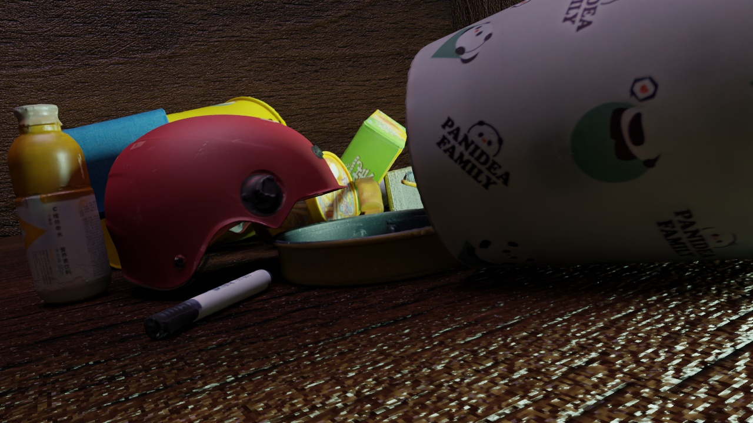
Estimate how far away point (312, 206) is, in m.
0.671
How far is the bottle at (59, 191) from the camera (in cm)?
52.5
